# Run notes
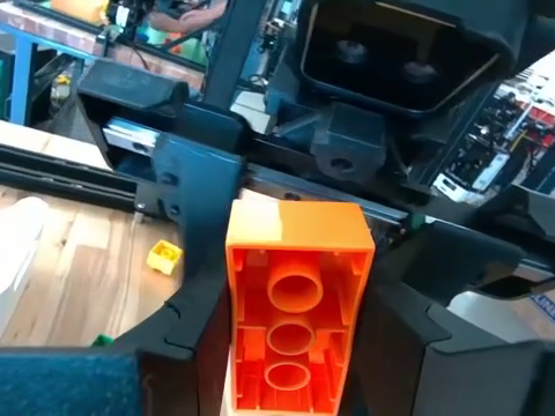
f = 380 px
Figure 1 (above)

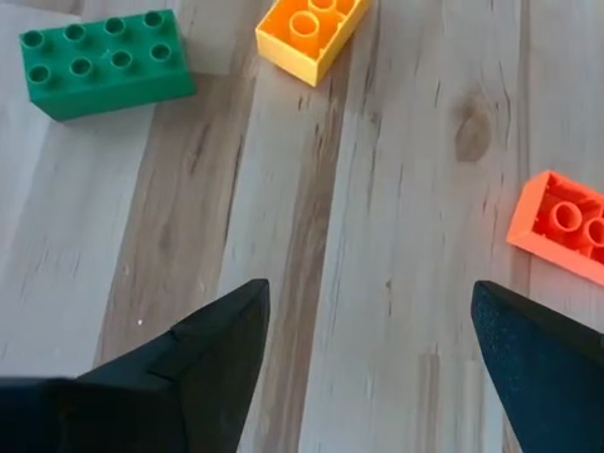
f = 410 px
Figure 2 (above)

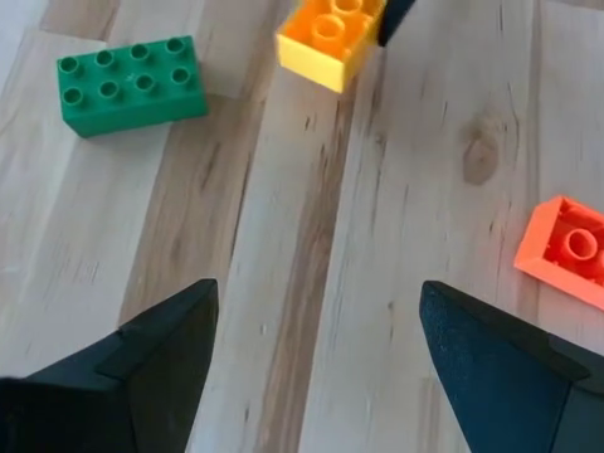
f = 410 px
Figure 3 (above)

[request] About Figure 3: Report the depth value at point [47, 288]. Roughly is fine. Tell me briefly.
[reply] Approximately 18 cm.
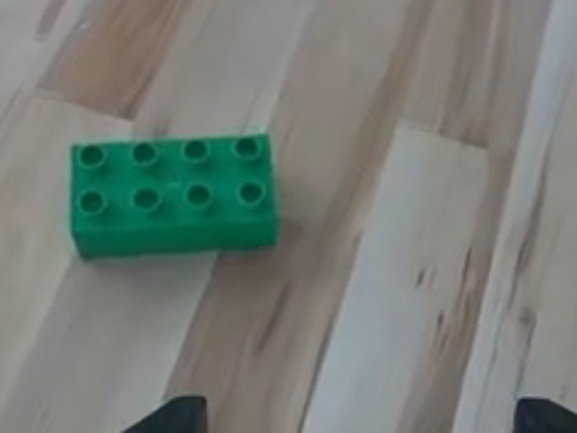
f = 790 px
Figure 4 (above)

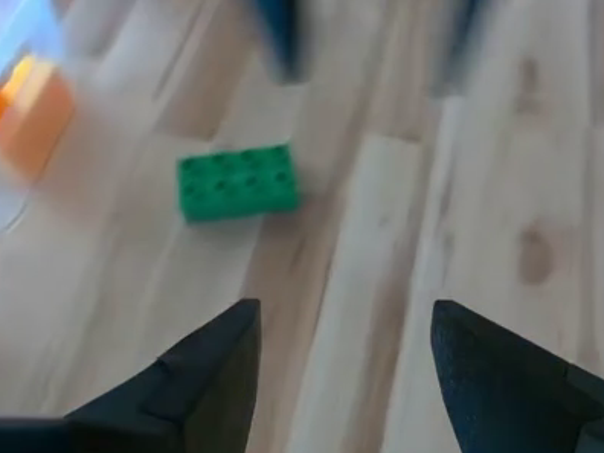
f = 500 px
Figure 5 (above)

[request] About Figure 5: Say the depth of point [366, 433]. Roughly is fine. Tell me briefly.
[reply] 24 cm from the camera.
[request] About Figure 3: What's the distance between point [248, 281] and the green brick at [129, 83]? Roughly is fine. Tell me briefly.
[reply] roughly 10 cm
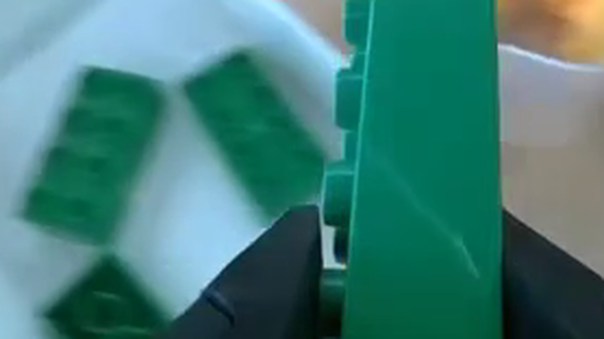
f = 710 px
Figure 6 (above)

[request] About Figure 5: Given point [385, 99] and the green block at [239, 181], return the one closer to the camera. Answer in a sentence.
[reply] Pretty sure it's the green block at [239, 181].
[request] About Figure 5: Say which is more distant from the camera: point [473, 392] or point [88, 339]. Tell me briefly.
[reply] Farther: point [88, 339]
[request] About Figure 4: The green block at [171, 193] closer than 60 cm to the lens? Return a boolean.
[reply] true
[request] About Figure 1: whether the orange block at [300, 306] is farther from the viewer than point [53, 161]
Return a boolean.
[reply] false
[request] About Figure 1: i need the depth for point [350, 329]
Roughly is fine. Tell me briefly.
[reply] About 9 cm.
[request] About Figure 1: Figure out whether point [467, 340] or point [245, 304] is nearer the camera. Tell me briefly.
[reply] Should be point [467, 340].
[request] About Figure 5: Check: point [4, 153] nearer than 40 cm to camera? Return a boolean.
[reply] true
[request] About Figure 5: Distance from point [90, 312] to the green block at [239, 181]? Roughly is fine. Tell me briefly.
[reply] 10 cm or so.
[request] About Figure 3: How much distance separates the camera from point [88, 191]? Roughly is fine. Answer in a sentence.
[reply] Point [88, 191] sits about 19 cm away.
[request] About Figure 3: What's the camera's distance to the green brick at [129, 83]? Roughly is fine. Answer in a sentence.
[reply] The camera is 18 cm from the green brick at [129, 83].
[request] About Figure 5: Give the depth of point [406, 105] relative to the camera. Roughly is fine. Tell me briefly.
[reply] About 32 cm.
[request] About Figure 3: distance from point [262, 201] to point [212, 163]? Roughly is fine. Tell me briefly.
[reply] approx 3 cm
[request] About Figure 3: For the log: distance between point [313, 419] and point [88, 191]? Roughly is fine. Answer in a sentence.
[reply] It's about 15 cm.
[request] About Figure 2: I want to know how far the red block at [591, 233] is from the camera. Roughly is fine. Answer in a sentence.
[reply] It's about 17 cm away.
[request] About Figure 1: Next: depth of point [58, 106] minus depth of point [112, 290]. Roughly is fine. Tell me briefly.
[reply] About 169 cm.
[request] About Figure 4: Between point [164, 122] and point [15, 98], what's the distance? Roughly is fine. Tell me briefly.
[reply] Around 5 cm, point to point.
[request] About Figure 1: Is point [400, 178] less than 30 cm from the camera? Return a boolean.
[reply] true
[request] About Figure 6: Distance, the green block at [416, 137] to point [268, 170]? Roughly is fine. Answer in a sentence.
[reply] That's roughly 16 cm.
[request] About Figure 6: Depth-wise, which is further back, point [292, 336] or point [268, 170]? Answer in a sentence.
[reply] It would be point [268, 170].
